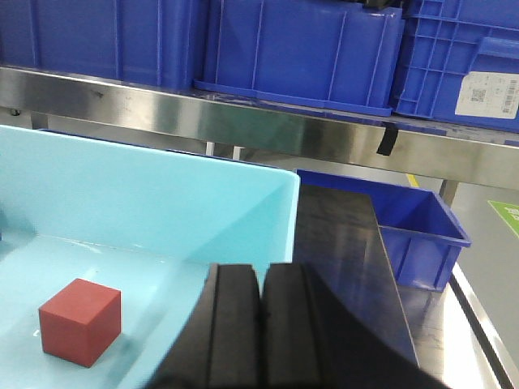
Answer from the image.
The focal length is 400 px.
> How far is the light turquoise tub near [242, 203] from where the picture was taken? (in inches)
Approximately 13.3 inches.
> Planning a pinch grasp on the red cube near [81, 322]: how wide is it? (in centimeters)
Approximately 5.5 centimeters.
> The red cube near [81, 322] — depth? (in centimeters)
Approximately 23.5 centimeters.
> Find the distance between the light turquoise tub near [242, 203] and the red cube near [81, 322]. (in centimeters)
Approximately 15.1 centimeters.
